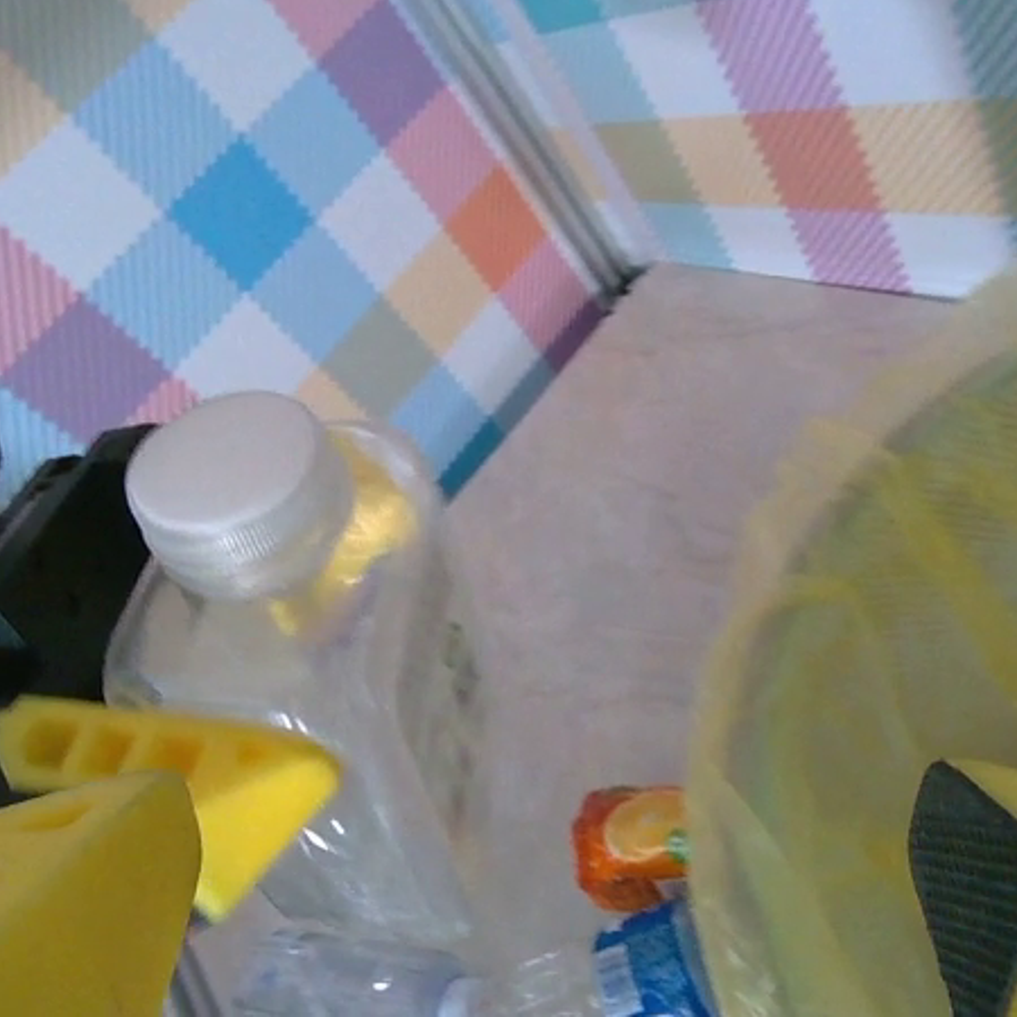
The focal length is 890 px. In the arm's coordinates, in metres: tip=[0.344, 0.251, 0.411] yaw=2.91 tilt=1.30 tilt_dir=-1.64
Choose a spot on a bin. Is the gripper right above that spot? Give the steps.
Bin: at (959, 613)
Spot straight below the gripper: below the image
Error right in the image: about 0.045 m
Error up in the image: about 0.126 m
Image right, in the arm's axes = (cos(yaw), sin(yaw)) = (cos(2.91), sin(2.91)) = (-0.973, 0.230)
Image up, in the arm's axes = (-sin(yaw), cos(yaw)) = (-0.230, -0.973)
Move = error right * image right + error up * image up = 0.045 * (-0.973, 0.230) + 0.126 * (-0.230, -0.973) = (-0.073, -0.112) m
New position = tip + move = (0.344, 0.251) + (-0.073, -0.112) = (0.271, 0.139) m
Length of the move = sqrt((-0.073)^2 + (-0.112)^2) = 0.134 m
Lined up (within 0.02 m)? 0.134 >= 0.02, so no
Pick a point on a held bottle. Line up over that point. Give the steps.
Held bottle: at (292, 681)
Spot straight below the gripper: below the image
Error right in the image: about -0.078 m
Error up in the image: about 0.059 m
Image right, in the arm's axes = (cos(yaw), sin(yaw)) = (cos(2.91), sin(2.91)) = (-0.973, 0.230)
Image up, in the arm's axes = (-sin(yaw), cos(yaw)) = (-0.230, -0.973)
Move = error right * image right + error up * image up = -0.078 * (-0.973, 0.230) + 0.059 * (-0.230, -0.973) = (0.062, -0.075) m
New position = tip + move = (0.344, 0.251) + (0.062, -0.075) = (0.406, 0.176) m
Length of the move = sqrt(0.062^2 + (-0.075)^2) = 0.097 m
Already lined up (within 0.02 m)? 0.097 >= 0.02, so no
